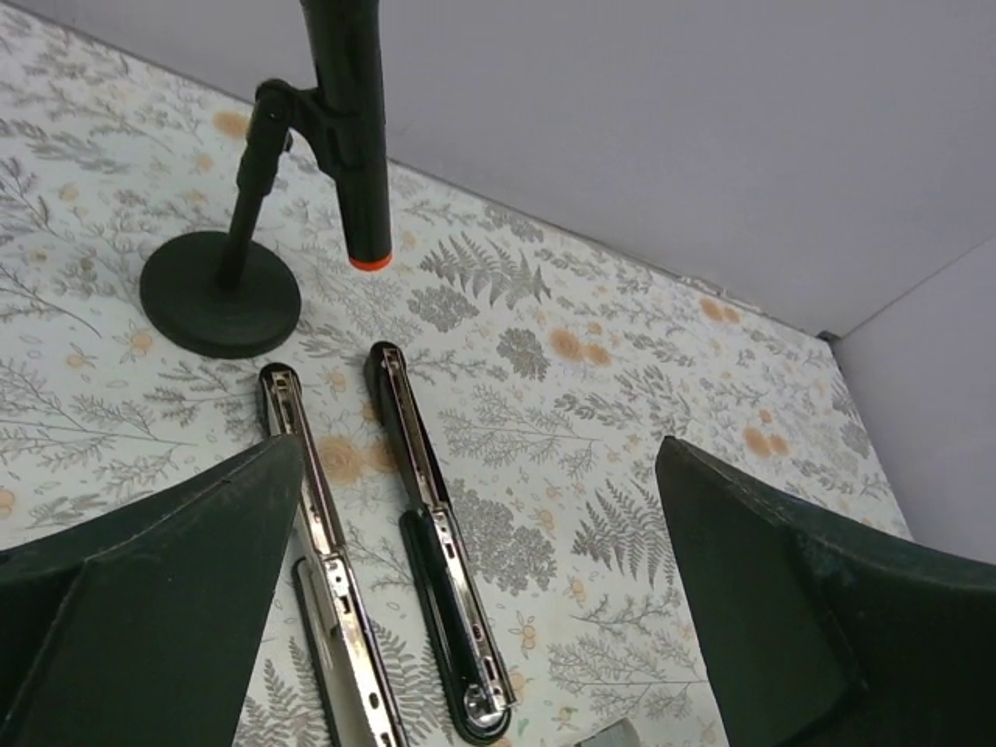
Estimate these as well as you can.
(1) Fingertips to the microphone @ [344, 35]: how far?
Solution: 0.255 m.
